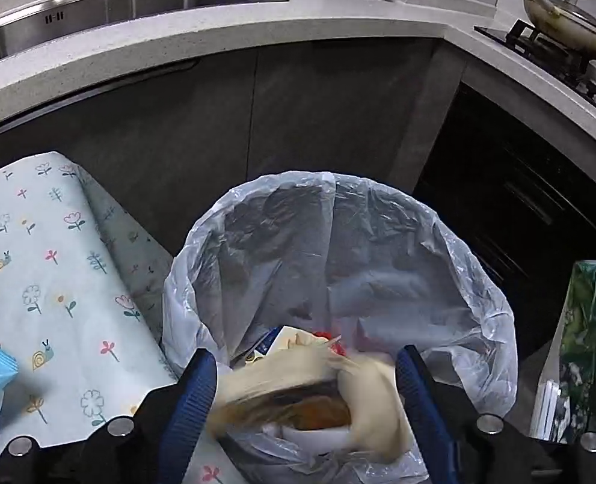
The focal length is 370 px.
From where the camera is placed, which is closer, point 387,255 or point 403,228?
point 403,228

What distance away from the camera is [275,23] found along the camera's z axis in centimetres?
47.7

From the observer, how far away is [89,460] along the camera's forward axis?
0.195ft

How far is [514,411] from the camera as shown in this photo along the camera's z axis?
0.937 metres

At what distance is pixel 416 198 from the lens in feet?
3.498

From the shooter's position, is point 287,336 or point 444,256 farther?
point 287,336

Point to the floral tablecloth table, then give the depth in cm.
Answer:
[62,287], 22.4 cm

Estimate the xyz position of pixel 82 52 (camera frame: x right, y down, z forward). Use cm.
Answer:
(-25.8, -23.0, 34.8)

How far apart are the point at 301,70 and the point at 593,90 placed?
0.693m

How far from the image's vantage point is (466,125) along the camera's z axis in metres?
0.827

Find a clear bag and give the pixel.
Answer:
[339,251]

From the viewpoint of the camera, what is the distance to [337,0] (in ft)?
2.104

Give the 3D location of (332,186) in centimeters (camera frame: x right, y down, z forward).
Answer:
(3.0, -4.9, 32.7)

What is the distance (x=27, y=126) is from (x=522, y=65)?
887mm

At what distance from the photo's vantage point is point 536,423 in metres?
0.123

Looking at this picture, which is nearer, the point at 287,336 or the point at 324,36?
the point at 287,336

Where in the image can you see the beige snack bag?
(309,395)

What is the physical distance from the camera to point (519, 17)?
98.4cm

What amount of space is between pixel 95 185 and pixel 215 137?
255 millimetres

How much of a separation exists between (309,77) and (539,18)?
0.677 meters
